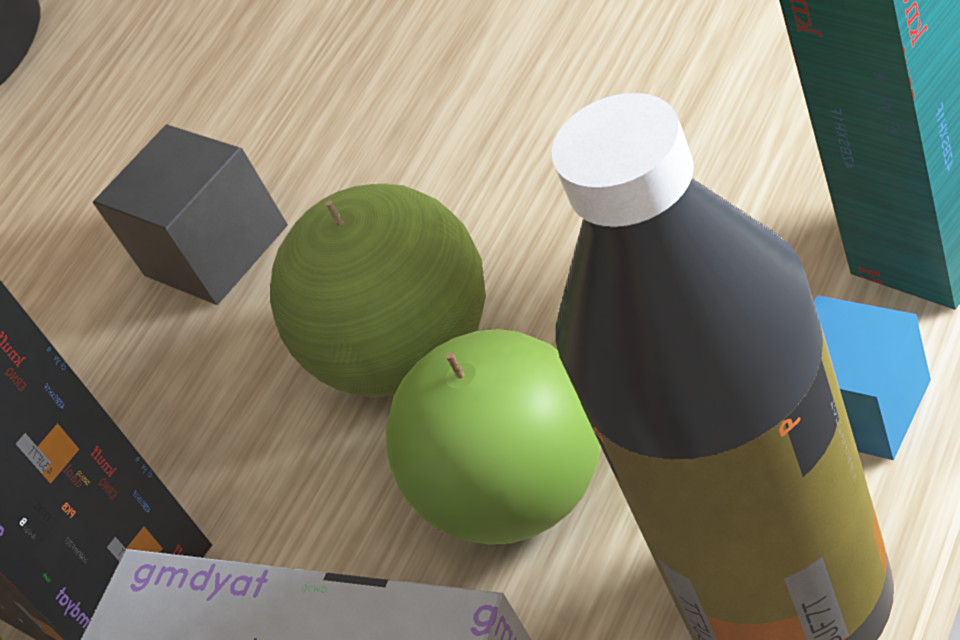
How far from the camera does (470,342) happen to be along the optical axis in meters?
0.55

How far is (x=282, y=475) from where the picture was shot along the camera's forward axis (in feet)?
2.06

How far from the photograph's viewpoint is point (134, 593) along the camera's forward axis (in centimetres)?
50.4

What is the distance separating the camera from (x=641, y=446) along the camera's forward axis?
16.65 inches

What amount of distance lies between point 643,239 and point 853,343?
0.548ft

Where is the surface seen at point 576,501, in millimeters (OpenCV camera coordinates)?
(31, 59, 550)

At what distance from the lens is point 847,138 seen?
539mm

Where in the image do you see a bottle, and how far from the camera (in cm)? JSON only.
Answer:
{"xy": [712, 391], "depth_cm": 40.3}

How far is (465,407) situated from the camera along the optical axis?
53.0 cm

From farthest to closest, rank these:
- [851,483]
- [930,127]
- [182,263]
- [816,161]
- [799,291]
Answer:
1. [182,263]
2. [816,161]
3. [930,127]
4. [851,483]
5. [799,291]

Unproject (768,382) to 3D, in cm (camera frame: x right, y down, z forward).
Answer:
(6.9, 1.5, 40.8)

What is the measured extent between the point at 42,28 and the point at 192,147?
0.785 ft

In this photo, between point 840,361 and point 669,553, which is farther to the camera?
point 840,361

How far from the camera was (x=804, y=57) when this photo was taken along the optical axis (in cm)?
52.2

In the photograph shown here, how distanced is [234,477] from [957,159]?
284mm

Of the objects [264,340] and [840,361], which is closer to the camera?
[840,361]

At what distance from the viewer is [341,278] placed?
0.58 metres

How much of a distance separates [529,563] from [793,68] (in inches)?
9.48
